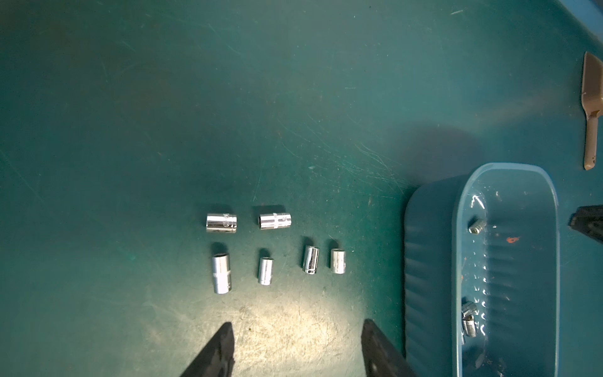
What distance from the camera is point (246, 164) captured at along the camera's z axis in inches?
6.54

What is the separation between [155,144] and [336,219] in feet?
0.50

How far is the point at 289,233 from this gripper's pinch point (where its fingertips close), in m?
0.09

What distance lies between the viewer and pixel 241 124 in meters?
0.16

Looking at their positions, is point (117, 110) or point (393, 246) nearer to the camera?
point (117, 110)

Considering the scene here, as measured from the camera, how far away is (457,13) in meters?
0.26

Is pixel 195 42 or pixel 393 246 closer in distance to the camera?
pixel 195 42

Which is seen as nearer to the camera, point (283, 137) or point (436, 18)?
point (283, 137)

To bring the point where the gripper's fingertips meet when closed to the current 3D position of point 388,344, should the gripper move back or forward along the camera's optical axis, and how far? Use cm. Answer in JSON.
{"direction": "back", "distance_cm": 2.0}

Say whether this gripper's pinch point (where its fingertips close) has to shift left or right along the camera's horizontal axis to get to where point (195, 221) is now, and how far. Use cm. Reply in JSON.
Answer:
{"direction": "left", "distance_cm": 7.6}

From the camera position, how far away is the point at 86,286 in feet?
0.43

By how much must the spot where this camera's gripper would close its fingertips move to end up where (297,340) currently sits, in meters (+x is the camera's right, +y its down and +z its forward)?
(-0.002, 0.067, 0.087)

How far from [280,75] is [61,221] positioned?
0.574ft

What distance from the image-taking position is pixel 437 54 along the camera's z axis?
243mm

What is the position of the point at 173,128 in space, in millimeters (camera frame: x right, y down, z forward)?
(-88, -43, 148)

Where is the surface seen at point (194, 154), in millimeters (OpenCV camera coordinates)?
(-76, -28, 153)

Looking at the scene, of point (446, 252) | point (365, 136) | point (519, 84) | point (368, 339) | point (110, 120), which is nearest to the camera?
point (368, 339)

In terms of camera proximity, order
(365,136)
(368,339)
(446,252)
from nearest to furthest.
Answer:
(368,339), (446,252), (365,136)

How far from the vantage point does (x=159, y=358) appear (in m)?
0.15

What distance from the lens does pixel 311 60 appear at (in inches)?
7.32

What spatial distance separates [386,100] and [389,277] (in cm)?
17.2

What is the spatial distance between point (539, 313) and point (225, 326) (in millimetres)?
330

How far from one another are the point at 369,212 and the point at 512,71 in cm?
30.5

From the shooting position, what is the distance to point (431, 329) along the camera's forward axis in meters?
0.18

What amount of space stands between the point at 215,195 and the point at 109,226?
0.07 metres

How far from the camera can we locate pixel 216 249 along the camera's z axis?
0.16 metres

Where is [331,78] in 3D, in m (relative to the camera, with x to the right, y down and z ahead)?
(0.030, -0.100, 0.193)
